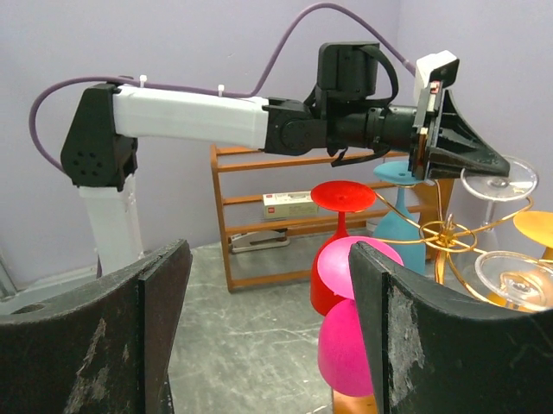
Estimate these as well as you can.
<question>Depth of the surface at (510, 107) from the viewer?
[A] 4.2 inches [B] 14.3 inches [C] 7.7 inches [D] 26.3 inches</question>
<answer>[D]</answer>
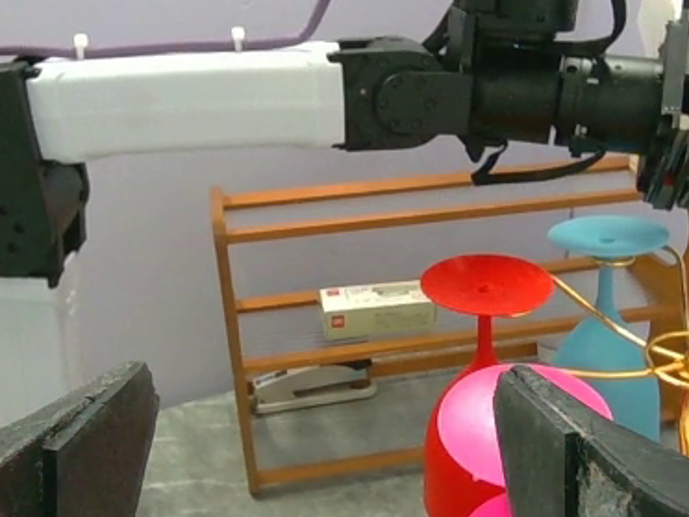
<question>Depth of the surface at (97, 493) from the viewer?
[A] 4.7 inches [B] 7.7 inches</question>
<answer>[A]</answer>
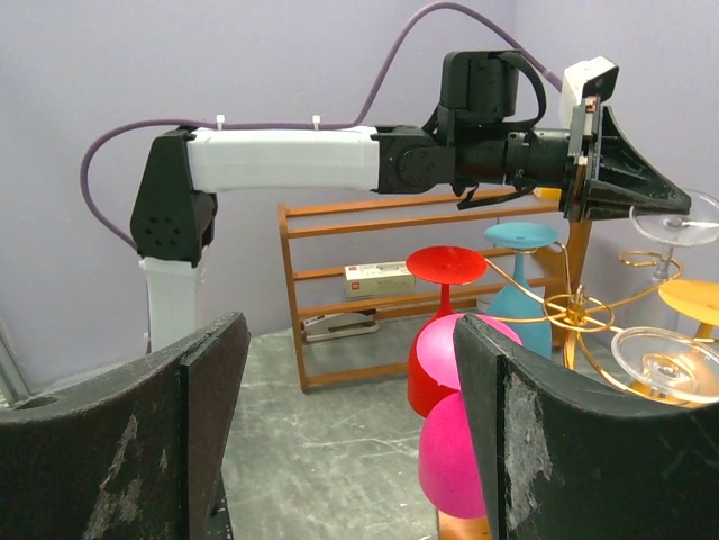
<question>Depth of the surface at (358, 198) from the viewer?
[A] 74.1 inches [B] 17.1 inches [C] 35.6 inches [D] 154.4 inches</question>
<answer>[C]</answer>
